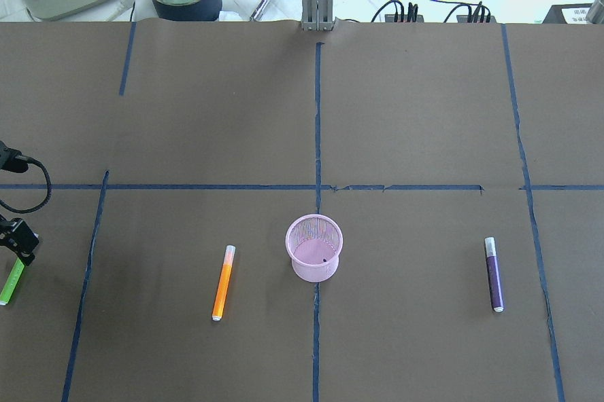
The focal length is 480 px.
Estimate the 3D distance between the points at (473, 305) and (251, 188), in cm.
45.6
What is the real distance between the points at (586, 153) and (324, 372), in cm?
65.8
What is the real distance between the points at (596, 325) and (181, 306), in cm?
71.0
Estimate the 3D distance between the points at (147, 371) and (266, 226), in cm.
31.5
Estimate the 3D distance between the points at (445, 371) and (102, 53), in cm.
93.6
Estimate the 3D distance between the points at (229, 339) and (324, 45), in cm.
64.6
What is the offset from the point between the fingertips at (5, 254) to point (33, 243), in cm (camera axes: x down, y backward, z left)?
-2.0, 4.3, -7.4
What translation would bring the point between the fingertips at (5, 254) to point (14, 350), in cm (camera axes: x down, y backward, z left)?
15.7, 2.4, -3.1
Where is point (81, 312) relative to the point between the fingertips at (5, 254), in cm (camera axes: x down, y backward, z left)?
9.9, -0.1, -12.9
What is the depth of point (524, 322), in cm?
81.1
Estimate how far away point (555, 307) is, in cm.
81.9
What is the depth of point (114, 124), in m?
0.940
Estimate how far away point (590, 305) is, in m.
0.822
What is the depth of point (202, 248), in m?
0.855
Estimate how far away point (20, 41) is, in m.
1.022
